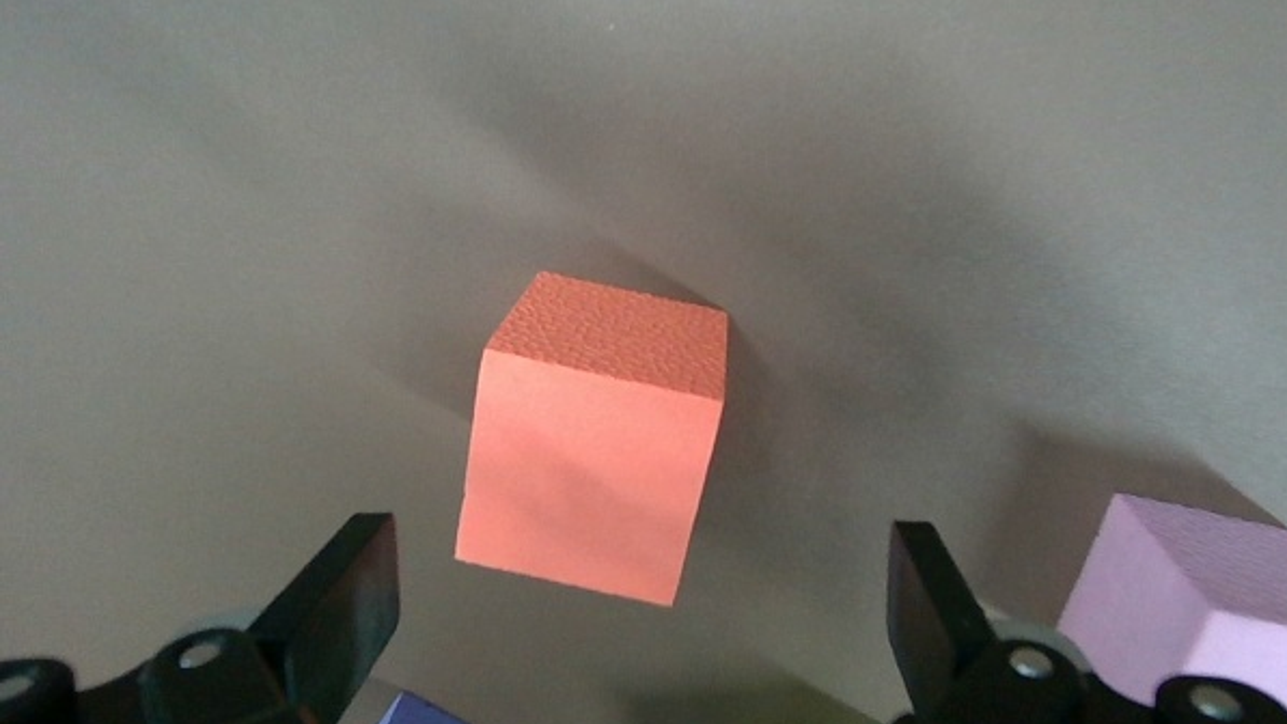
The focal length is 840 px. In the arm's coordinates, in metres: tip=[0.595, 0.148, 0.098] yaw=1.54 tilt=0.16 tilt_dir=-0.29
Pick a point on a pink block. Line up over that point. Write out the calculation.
Pink block: at (600, 378)
Where the gripper would land: (663, 448)
Offset right in the image ≈ -0.016 m
Offset up in the image ≈ 0.019 m
Image right, in the arm's axes = (cos(yaw), sin(yaw)) = (cos(1.54), sin(1.54)) = (0.031, 1.000)
Image up, in the arm's axes = (-sin(yaw), cos(yaw)) = (-1.000, 0.031)
Move = offset right × image right + offset up × image up = -0.016 × (0.031, 1.000) + 0.019 × (-1.000, 0.031) = (-0.019, -0.015) m
Goal = tip + move = (0.595, 0.148) + (-0.019, -0.015) = (0.576, 0.133) m
Length of the move = √((-0.019)² + (-0.015)²) = 0.024 m
Lined up before the move (within 0.02 m)? 0.024 ≥ 0.02, so no
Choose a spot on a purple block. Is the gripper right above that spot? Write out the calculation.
Purple block: at (410, 722)
Where the gripper would land: (663, 448)
Offset right in the image ≈ -0.102 m
Offset up in the image ≈ -0.139 m
Image right, in the arm's axes = (cos(yaw), sin(yaw)) = (cos(1.54), sin(1.54)) = (0.031, 1.000)
Image up, in the arm's axes = (-sin(yaw), cos(yaw)) = (-1.000, 0.031)
Move = offset right × image right + offset up × image up = -0.102 × (0.031, 1.000) + (-0.139) × (-1.000, 0.031) = (0.136, -0.106) m
Goal = tip + move = (0.595, 0.148) + (0.136, -0.106) = (0.731, 0.042) m
Length of the move = √(0.136² + (-0.106)²) = 0.172 m
Lined up (within 0.02 m)? 0.172 ≥ 0.02, so no
